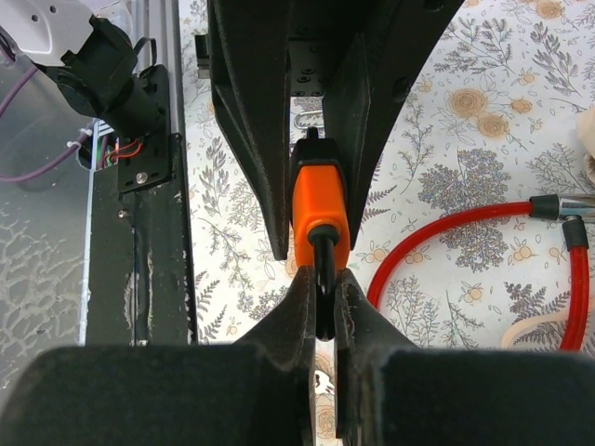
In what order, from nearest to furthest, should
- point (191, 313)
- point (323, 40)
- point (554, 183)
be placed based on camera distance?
point (323, 40)
point (554, 183)
point (191, 313)

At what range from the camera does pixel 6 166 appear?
603 millimetres

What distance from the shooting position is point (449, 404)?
0.099 ft

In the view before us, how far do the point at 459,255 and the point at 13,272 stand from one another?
20.46 inches

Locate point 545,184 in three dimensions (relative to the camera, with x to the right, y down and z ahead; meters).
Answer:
(0.238, -0.037, 0.367)

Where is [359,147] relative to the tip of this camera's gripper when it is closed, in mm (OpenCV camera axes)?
(13, -49, 6)

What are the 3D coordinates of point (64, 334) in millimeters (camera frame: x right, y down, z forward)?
(-252, 122, 454)

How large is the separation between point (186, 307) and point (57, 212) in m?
0.241

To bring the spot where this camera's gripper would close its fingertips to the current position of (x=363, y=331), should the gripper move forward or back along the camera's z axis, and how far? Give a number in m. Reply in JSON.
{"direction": "back", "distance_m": 0.064}

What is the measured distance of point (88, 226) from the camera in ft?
1.668

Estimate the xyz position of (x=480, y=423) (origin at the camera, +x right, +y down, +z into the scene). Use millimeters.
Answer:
(14, 15, 29)

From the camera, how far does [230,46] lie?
119mm

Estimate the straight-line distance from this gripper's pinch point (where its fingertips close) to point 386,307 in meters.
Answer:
0.235

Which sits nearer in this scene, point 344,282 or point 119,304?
point 344,282

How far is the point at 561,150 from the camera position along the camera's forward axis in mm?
375

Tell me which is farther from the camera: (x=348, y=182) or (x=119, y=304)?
(x=119, y=304)

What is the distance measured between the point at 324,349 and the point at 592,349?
314 millimetres

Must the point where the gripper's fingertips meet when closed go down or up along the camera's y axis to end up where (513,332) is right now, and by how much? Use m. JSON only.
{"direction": "down", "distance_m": 0.069}

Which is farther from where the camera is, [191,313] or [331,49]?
[191,313]

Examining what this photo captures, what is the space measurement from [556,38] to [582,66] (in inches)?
1.90

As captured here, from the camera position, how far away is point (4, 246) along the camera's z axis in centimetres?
53.7

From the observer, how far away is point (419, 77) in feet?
1.508

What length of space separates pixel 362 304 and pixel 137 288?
1.320 feet

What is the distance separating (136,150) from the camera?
52.6 centimetres

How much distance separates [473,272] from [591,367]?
352mm

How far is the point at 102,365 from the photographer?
3.5 cm

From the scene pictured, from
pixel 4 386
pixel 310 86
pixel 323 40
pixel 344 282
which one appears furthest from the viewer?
pixel 4 386
